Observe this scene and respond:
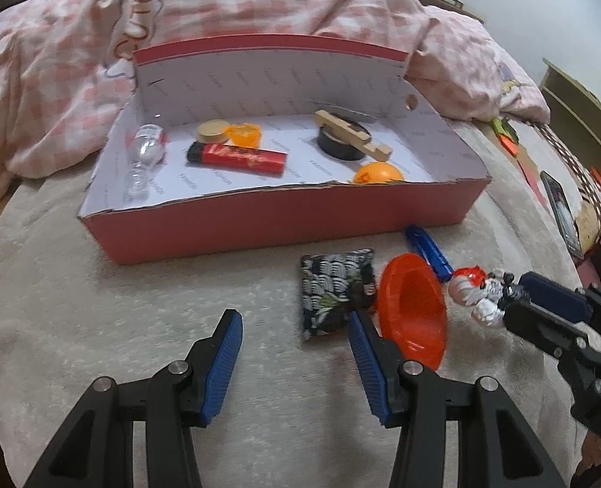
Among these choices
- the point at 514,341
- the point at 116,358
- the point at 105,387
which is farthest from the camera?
the point at 514,341

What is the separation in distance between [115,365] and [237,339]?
0.261 ft

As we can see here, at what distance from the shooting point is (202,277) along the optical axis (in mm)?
154

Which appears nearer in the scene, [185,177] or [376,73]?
[185,177]

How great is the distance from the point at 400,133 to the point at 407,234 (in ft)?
0.488

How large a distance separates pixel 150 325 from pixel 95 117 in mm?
210

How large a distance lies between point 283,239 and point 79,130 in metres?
0.226

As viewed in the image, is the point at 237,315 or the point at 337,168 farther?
the point at 337,168

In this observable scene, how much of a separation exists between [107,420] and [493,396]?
113 millimetres

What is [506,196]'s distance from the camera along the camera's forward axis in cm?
22.9

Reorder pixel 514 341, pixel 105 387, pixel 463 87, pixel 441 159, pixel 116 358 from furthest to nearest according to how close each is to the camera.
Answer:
1. pixel 463 87
2. pixel 441 159
3. pixel 514 341
4. pixel 116 358
5. pixel 105 387

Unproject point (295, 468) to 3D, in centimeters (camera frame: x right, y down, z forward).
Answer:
(-0.2, 11.3, 10.1)

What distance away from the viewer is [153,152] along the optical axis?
0.184 metres

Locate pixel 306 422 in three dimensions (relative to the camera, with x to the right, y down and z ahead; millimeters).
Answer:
(3, 91, 116)

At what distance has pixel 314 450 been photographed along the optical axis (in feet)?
0.353

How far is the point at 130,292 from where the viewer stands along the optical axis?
0.141 m

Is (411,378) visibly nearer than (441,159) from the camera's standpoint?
Yes

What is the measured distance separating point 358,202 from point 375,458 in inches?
5.72

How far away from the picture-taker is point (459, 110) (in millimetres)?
310

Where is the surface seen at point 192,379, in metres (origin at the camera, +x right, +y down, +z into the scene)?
(-0.034, 0.043, 0.073)

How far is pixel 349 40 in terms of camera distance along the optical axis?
0.202 meters

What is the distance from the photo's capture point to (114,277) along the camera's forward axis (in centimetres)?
14.4

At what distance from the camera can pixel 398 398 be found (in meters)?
0.068
